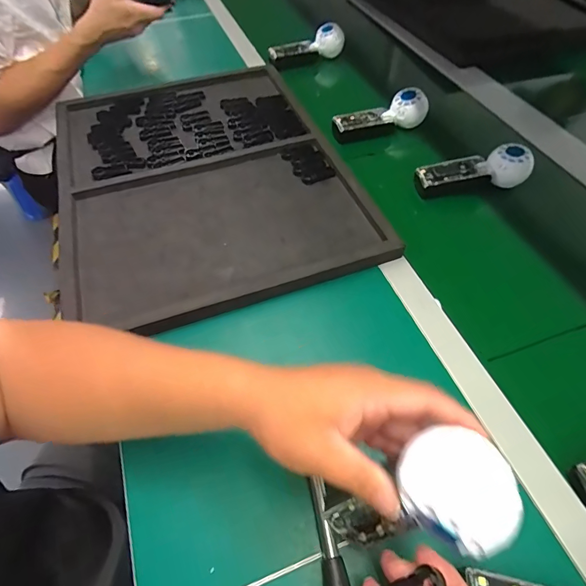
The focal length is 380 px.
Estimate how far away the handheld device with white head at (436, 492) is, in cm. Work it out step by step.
Edge pixels: (330, 508), (519, 533)
Actual size: about 13.4 cm
Size in the image = sqrt((519 - 330)^2 + (533 - 508)^2) = 191 px
Distance = focal length * actual size / size in the image = 380 * 13.4 / 191 = 26.7 cm
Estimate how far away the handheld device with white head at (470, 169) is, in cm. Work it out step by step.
Edge pixels: (417, 191), (534, 159)
Actual size: about 18.9 cm
Size in the image = sqrt((534 - 417)^2 + (191 - 159)^2) = 121 px
Distance = focal length * actual size / size in the image = 380 * 18.9 / 121 = 59.4 cm
